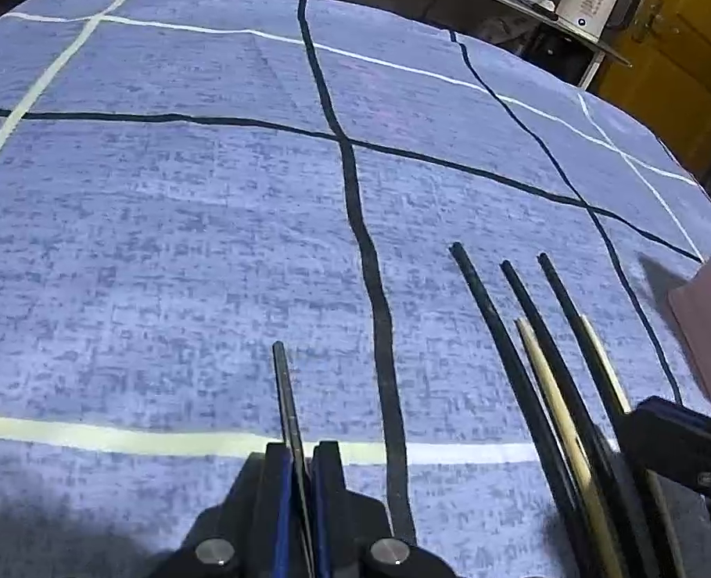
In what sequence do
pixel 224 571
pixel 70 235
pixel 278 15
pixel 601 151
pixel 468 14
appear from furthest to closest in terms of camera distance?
1. pixel 468 14
2. pixel 601 151
3. pixel 278 15
4. pixel 70 235
5. pixel 224 571

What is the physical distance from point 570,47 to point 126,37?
1.50 meters

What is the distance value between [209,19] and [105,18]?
0.262ft

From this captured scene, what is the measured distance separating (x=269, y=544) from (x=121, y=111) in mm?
206

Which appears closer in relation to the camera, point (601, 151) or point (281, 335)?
point (281, 335)

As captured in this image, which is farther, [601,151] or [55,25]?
[601,151]

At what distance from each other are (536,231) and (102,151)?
0.22 m

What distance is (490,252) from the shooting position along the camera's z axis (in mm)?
217

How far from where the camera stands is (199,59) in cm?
26.1

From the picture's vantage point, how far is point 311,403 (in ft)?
0.45

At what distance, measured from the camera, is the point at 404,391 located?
151mm

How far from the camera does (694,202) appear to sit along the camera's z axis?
1.433 ft

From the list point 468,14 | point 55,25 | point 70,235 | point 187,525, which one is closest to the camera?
point 187,525

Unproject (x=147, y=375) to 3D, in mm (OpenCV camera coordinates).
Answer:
(-58, 24, 123)

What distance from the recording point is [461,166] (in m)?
0.26

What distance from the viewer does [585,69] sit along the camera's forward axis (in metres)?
1.23

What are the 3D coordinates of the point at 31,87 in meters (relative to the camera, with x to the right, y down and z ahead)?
(-0.167, -0.113, 0.198)

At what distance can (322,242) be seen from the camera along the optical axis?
0.18m

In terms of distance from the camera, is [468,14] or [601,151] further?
[468,14]

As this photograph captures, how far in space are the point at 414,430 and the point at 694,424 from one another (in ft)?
0.32

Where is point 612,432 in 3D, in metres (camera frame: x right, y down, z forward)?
(0.107, 0.055, 0.171)

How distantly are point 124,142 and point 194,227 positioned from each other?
0.206 ft

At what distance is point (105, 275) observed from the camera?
139 mm
